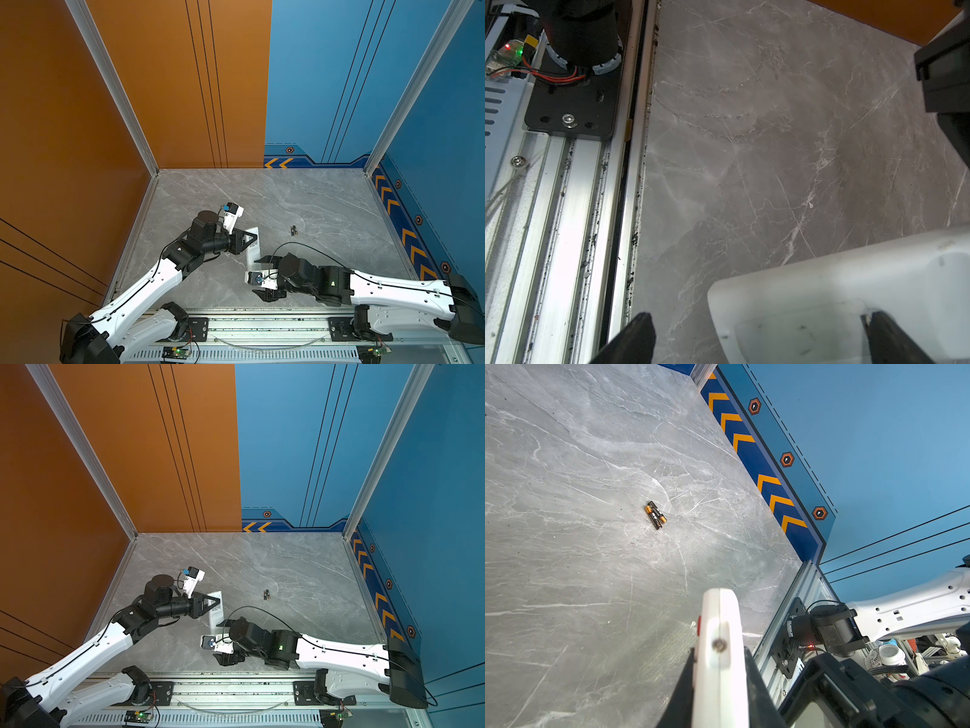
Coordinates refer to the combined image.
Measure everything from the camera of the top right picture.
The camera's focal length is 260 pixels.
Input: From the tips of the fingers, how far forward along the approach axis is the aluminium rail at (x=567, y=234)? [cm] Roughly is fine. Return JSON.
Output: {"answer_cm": 12}
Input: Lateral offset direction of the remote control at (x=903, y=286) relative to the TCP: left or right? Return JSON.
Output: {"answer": "right"}
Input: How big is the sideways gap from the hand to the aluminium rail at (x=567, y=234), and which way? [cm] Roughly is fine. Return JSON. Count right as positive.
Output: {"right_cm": -17}
